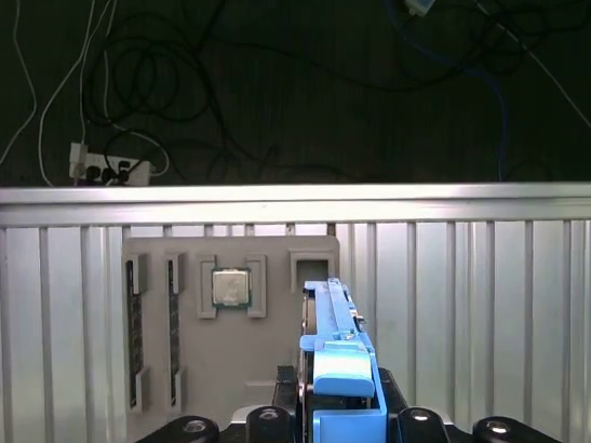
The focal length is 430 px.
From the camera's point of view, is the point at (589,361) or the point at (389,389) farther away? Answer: the point at (589,361)
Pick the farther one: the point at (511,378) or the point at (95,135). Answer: the point at (95,135)
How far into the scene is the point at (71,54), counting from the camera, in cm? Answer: around 124.5 cm
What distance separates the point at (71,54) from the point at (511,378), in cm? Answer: around 135.5 cm
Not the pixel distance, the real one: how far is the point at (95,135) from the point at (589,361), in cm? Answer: around 126.9 cm
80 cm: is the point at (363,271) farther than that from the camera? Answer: no
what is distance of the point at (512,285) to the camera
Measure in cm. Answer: around 42.1 cm
